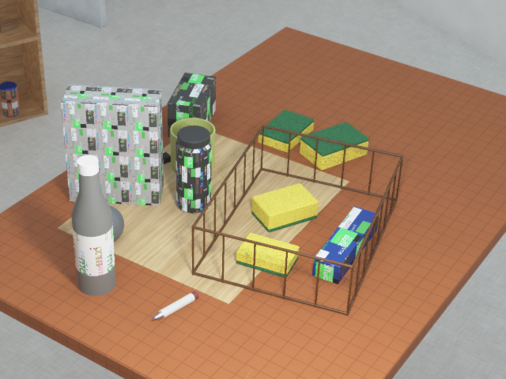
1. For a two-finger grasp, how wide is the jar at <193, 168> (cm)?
~6 centimetres.
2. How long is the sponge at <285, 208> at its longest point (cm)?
~11 centimetres.
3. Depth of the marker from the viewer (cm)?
~152 centimetres.
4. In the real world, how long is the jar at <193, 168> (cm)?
~15 centimetres.
